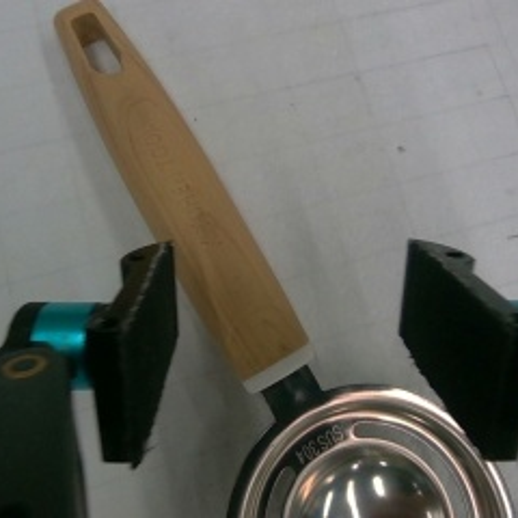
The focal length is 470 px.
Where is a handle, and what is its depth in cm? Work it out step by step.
Pixel: (188, 210)
Edges: (141, 212), (213, 170)
Apparent size = √((213 − 141)² + (212 − 170)²) = 83 px
Real size ≈ 2.2 cm
Depth = focal length × real size ÷ apparent size = 470 × 2.2 ÷ 83 = 12.5 cm
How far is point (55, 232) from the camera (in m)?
0.134
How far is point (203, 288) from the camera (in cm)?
11.5
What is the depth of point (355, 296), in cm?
13.7
